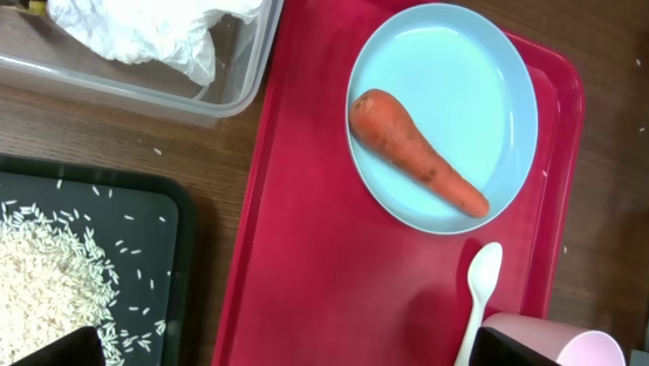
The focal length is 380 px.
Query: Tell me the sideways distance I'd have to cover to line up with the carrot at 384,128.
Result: 2.7 inches to the right
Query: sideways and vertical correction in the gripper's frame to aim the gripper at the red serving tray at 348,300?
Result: 1.9 inches to the right; 5.0 inches down
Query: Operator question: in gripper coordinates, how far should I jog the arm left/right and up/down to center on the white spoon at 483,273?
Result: 6.7 inches to the right; 4.9 inches down
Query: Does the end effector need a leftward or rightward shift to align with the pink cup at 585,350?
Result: right
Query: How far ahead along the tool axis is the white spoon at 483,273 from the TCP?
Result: about 8.1 inches
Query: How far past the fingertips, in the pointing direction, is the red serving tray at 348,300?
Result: about 6.9 inches
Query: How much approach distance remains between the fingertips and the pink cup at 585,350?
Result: about 5.1 inches
